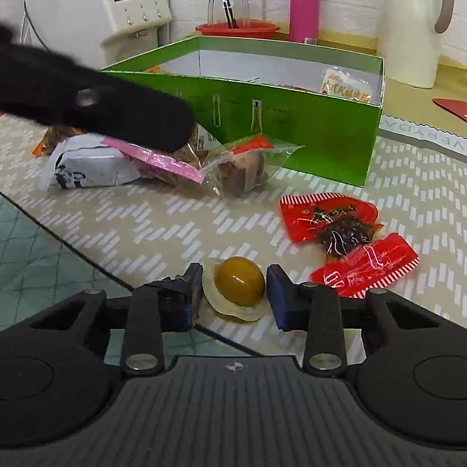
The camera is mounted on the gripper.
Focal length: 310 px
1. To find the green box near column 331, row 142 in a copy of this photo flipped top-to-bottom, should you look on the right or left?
Right.
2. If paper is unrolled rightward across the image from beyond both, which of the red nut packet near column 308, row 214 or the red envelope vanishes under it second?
The red envelope.
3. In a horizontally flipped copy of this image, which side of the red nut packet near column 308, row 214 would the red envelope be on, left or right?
Left.
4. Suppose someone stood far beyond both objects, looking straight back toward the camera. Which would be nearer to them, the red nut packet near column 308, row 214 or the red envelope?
The red envelope.
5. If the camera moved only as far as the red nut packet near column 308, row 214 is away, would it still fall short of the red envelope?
Yes.
